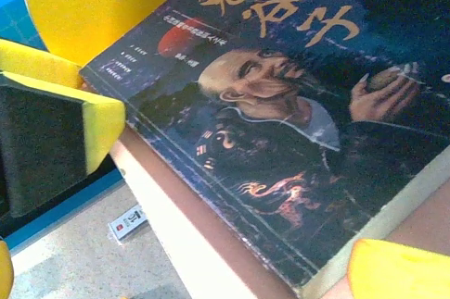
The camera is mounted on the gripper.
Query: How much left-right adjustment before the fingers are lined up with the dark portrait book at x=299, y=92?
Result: 0.051 metres right, roughly.
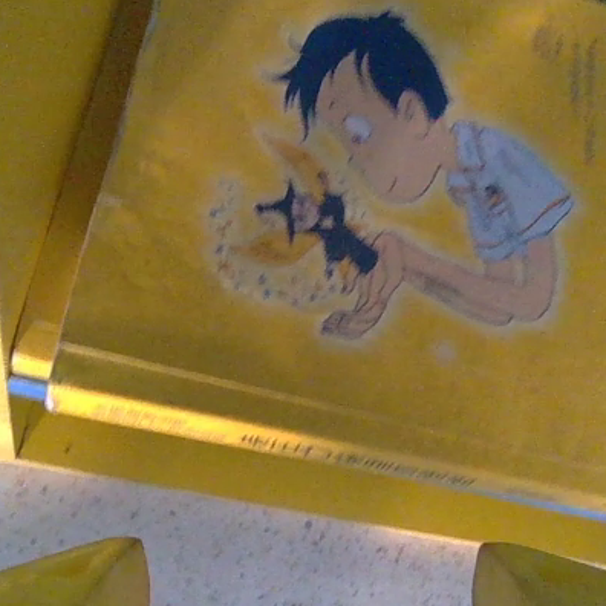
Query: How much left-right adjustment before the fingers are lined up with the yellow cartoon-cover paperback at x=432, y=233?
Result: 0.030 metres right, roughly.
